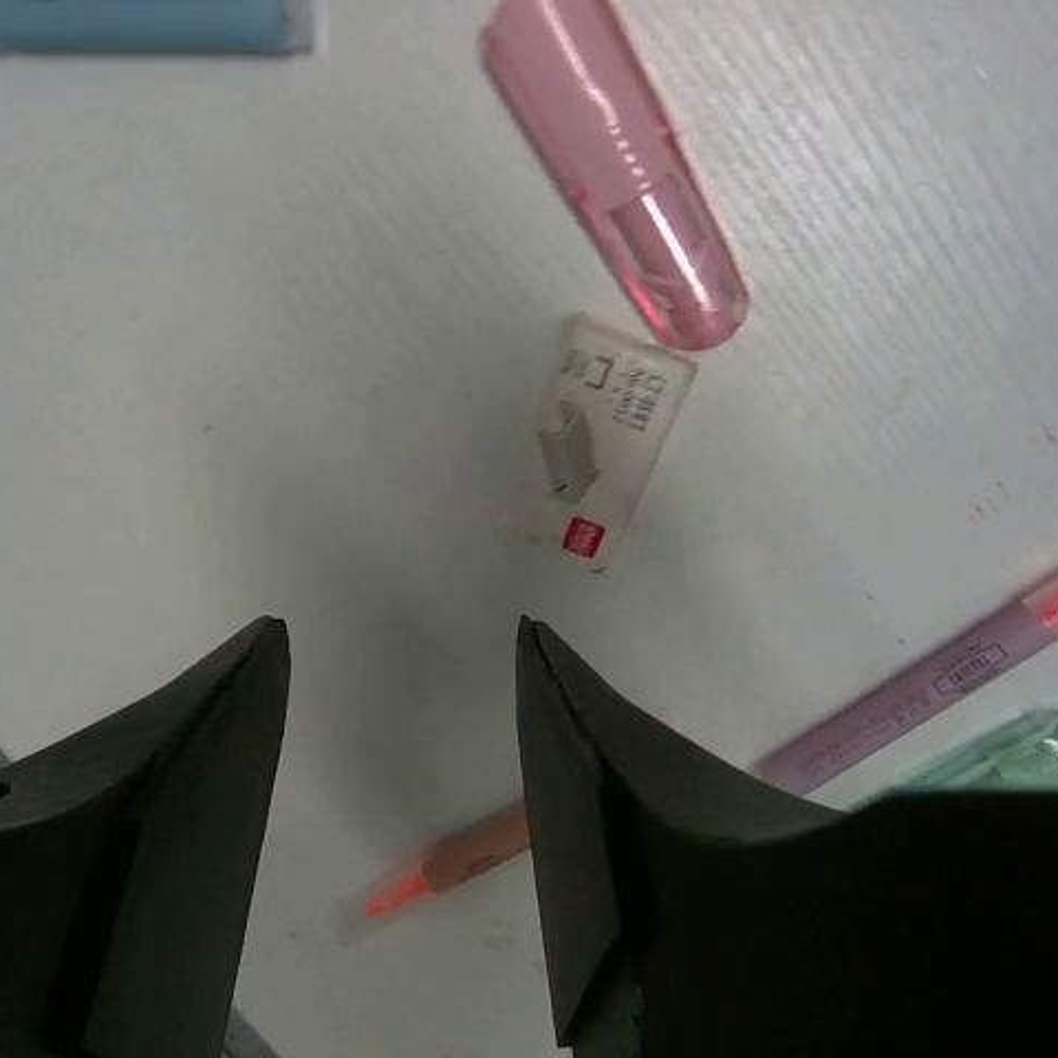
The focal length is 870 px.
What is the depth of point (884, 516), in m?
0.20
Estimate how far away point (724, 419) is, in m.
0.21
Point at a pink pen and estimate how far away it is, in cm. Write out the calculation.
Pixel: (560, 65)
Edges: (568, 197), (674, 134)
Span in pixels = √((674 − 568)² + (197 − 134)²) = 123 px
True span ≈ 2.5 cm
Depth = focal length × true span ÷ span in pixels = 870 × 2.5 ÷ 123 = 17.7 cm
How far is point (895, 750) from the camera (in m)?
0.22
